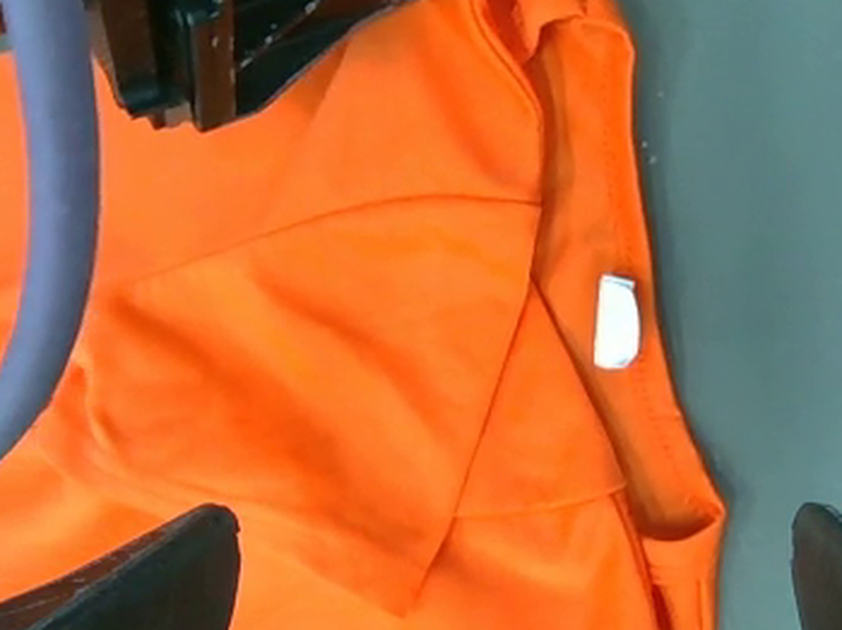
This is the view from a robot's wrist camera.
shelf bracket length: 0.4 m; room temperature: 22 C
Prompt: How much does the wrist need to advance for the fingertips to be even with the small white label at (614,321), in millimetres? Answer in a sentence.
Response: Along the tool axis, the small white label at (614,321) sits beyond the tool tip by 117 mm.

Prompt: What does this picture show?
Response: An orange garment lies on a grey-green surface, with dark gripper parts and a grey cable at the edges of the view.

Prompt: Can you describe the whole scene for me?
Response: Bright orange fabric with seams and creases fills most of the view, resting on a plain grey-green surface that shows on the right. Dark mechanical parts appear at the top left, and dark gripper fingertips poke in at both lower corners. A thick, smooth, curved piece passes in front of the cloth on the left.

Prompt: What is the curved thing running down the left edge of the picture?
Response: A grey cable or tube

Prompt: which way to nudge the arm for the small white label at (614,321), left or right
Answer in a sentence.
Response: To grasp the small white label at (614,321), the jaws have to slide right.

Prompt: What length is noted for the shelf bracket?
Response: 0.4 m

